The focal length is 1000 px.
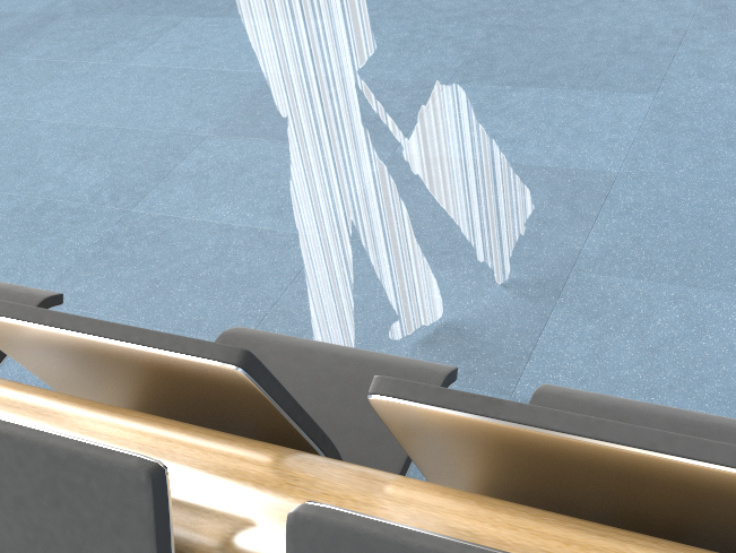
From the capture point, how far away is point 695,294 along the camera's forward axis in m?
2.50

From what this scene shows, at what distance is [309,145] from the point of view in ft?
6.88

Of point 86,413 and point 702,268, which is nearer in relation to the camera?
point 86,413

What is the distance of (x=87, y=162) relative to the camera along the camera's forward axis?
3622 millimetres

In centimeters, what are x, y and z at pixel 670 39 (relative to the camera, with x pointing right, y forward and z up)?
(108, 364, 85)

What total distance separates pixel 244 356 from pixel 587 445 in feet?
1.36

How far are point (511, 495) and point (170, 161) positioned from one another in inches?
99.5

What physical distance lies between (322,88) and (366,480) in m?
1.11

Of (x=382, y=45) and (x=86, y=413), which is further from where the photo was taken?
(x=382, y=45)

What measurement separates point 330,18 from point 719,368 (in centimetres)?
117

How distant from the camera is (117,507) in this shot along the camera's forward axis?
3.54 feet

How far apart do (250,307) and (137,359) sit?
1486mm

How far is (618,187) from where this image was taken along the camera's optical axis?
2.94m

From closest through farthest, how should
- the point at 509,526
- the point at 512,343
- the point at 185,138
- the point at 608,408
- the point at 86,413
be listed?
the point at 509,526 → the point at 86,413 → the point at 608,408 → the point at 512,343 → the point at 185,138

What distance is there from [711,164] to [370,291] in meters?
1.08

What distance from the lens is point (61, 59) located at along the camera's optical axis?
4.46m

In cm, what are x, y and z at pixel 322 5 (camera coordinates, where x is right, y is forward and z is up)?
(-9, 198, 53)

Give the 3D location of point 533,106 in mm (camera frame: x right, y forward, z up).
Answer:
(556, 3408, 570)

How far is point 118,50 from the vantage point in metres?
4.43

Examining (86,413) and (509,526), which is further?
(86,413)

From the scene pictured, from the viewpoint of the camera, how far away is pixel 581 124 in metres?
3.26

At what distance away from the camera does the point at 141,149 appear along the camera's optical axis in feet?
11.9

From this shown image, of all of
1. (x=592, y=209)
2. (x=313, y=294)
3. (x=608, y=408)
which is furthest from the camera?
(x=592, y=209)
